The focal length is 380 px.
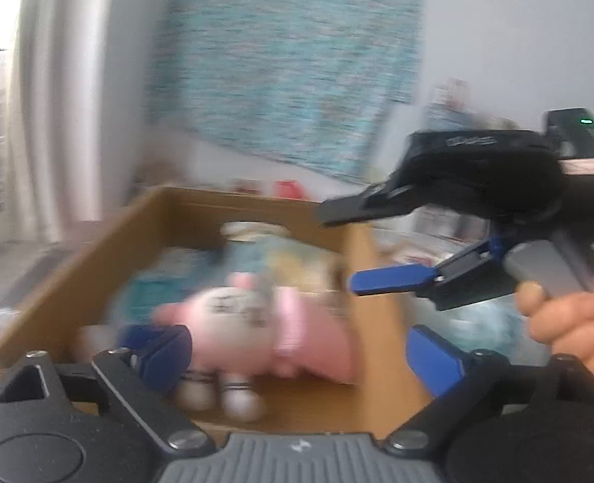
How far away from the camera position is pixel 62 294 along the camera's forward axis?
274mm

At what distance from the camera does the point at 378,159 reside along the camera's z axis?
192.6 cm

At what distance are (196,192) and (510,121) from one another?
73.49 inches

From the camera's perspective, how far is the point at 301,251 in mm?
504

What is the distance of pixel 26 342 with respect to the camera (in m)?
0.220

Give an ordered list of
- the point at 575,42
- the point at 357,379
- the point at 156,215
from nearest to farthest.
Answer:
the point at 357,379, the point at 156,215, the point at 575,42

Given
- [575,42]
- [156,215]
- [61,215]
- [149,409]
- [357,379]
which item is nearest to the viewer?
[149,409]

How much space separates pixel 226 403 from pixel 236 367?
0.033 m

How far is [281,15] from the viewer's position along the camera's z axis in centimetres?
161.8

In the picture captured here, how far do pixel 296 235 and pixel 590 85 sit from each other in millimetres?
2315

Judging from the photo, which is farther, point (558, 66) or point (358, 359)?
point (558, 66)

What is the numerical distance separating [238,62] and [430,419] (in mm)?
1907

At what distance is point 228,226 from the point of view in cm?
52.6

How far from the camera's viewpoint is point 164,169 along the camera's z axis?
1.867 m

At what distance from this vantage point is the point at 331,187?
1976mm

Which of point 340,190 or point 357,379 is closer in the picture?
point 357,379

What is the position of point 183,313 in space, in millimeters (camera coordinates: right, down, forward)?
(-100, 63, 318)

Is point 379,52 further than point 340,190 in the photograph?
No

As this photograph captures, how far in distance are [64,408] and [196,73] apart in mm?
1925

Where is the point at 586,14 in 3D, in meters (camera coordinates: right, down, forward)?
(1.779, -1.402, 1.478)

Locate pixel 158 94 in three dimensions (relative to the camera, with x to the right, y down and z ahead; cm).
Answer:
(-71.1, -75.3, 174.3)

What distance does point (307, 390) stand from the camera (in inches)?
13.22

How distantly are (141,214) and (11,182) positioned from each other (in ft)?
4.182
